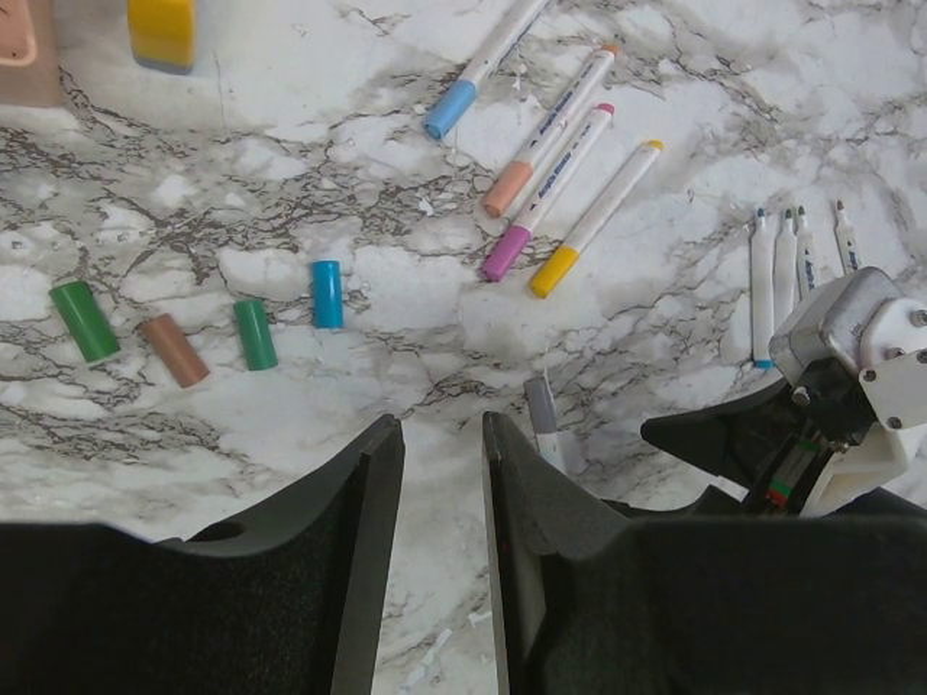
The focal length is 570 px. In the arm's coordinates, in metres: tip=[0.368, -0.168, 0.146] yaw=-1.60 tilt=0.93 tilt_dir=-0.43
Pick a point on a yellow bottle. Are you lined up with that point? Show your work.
Yellow bottle: pixel (162, 25)
Going straight down, the gripper lands at: (322, 383)
Error right in the picture ≈ -0.063 m
Error up in the picture ≈ 0.131 m
Picture right, in the arm's axes = (cos(yaw), sin(yaw)) = (cos(-1.60), sin(-1.60)) = (-0.029, -1.000)
Picture up, in the arm's axes = (-sin(yaw), cos(yaw)) = (1.000, -0.029)
Move = error right × picture right + error up × picture up = -0.063 × (-0.029, -1.000) + 0.131 × (1.000, -0.029) = (0.133, 0.059) m
Goal = tip + move = (0.368, -0.168) + (0.133, 0.059) = (0.501, -0.109) m
Length of the move = √(0.133² + 0.059²) = 0.145 m
Lined up (within 0.02 m)? 0.145 ≥ 0.02, so no
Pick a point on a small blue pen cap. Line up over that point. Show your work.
Small blue pen cap: pixel (458, 97)
Going straight down, the gripper lands at: (322, 383)
Error right in the picture ≈ 0.064 m
Error up in the picture ≈ 0.137 m
Picture right, in the arm's axes = (cos(yaw), sin(yaw)) = (cos(-1.60), sin(-1.60)) = (-0.029, -1.000)
Picture up, in the arm's axes = (-sin(yaw), cos(yaw)) = (1.000, -0.029)
Move = error right × picture right + error up × picture up = 0.064 × (-0.029, -1.000) + 0.137 × (1.000, -0.029) = (0.135, -0.068) m
Goal = tip + move = (0.368, -0.168) + (0.135, -0.068) = (0.503, -0.236) m
Length of the move = √(0.135² + (-0.068)²) = 0.151 m
Lined up before moving (within 0.02 m)? 0.151 ≥ 0.02, so no
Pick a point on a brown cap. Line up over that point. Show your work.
Brown cap: pixel (168, 340)
Going straight down, the gripper lands at: (322, 383)
Error right in the picture ≈ -0.064 m
Error up in the picture ≈ 0.021 m
Picture right, in the arm's axes = (cos(yaw), sin(yaw)) = (cos(-1.60), sin(-1.60)) = (-0.029, -1.000)
Picture up, in the arm's axes = (-sin(yaw), cos(yaw)) = (1.000, -0.029)
Move = error right × picture right + error up × picture up = -0.064 × (-0.029, -1.000) + 0.021 × (1.000, -0.029) = (0.023, 0.063) m
Goal = tip + move = (0.368, -0.168) + (0.023, 0.063) = (0.391, -0.105) m
Length of the move = √(0.023² + 0.063²) = 0.067 m
Lined up before moving (within 0.02 m)? 0.067 ≥ 0.02, so no
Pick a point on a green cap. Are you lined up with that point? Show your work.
Green cap: pixel (89, 326)
Going straight down, the gripper lands at: (322, 383)
Error right in the picture ≈ -0.091 m
Error up in the picture ≈ 0.027 m
Picture right, in the arm's axes = (cos(yaw), sin(yaw)) = (cos(-1.60), sin(-1.60)) = (-0.029, -1.000)
Picture up, in the arm's axes = (-sin(yaw), cos(yaw)) = (1.000, -0.029)
Move = error right × picture right + error up × picture up = -0.091 × (-0.029, -1.000) + 0.027 × (1.000, -0.029) = (0.030, 0.090) m
Goal = tip + move = (0.368, -0.168) + (0.030, 0.090) = (0.398, -0.078) m
Length of the move = √(0.030² + 0.090²) = 0.095 m
Lined up (within 0.02 m)? 0.095 ≥ 0.02, so no
